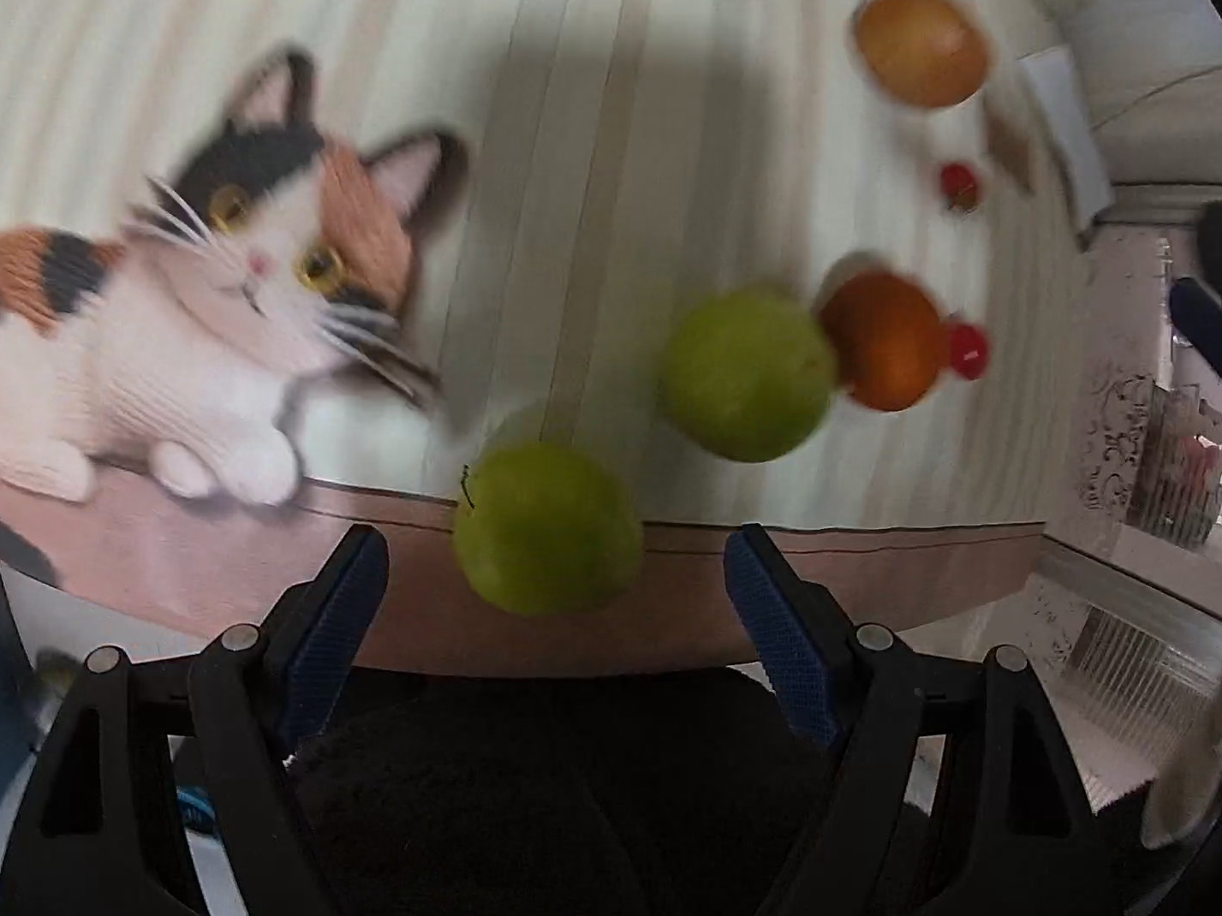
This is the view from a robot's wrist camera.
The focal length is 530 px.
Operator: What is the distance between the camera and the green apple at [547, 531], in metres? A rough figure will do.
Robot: That's 0.13m.
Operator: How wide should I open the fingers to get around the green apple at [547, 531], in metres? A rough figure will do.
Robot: My estimate is 0.05m.
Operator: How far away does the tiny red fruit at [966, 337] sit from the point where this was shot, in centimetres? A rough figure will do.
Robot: Depth: 19cm.
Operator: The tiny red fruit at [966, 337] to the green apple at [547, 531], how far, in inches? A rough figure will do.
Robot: I'd say 8in.
